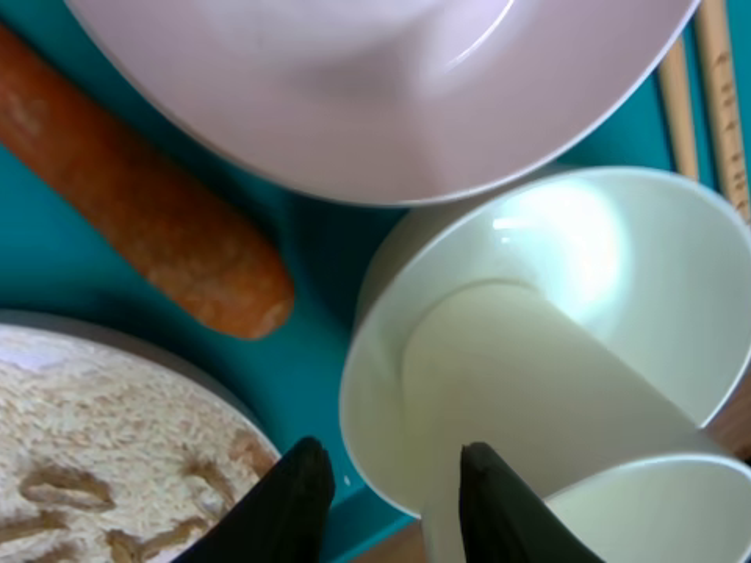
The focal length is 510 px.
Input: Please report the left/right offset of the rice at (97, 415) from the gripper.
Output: Left 9.2 cm
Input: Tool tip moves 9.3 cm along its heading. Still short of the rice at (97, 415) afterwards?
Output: No
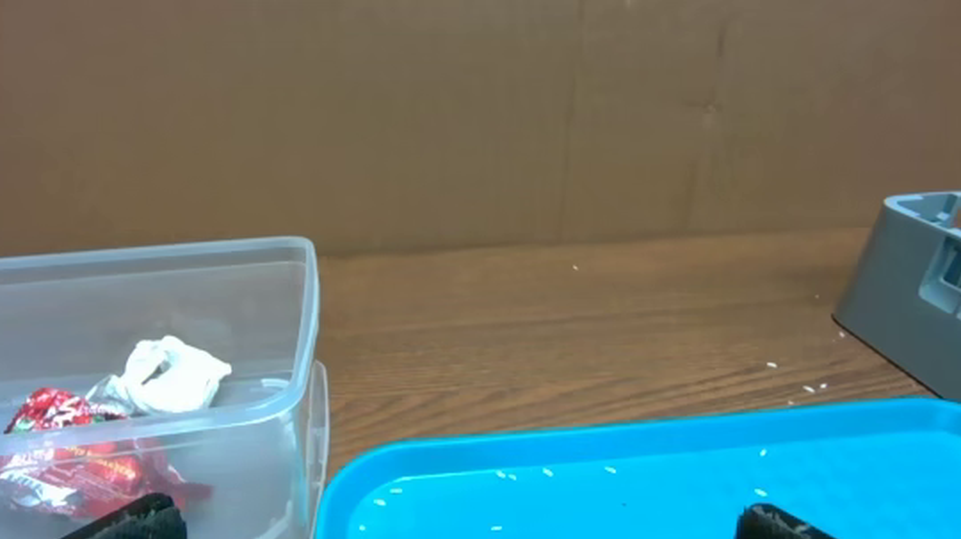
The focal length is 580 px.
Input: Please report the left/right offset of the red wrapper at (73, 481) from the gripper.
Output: Left 15.7 cm
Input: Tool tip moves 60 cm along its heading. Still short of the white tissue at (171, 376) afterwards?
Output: No
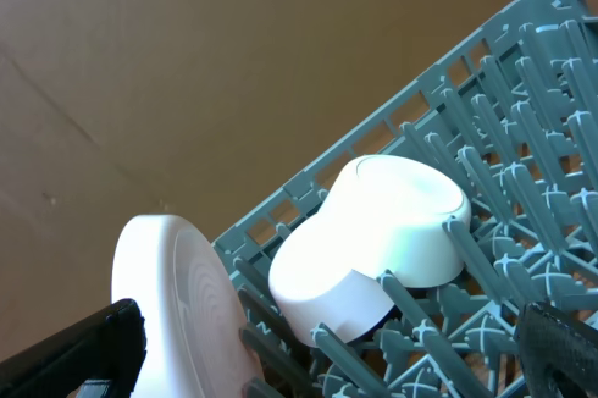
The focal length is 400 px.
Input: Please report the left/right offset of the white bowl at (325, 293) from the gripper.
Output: Left 0.5 cm
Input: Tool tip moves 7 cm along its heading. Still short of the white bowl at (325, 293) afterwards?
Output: Yes
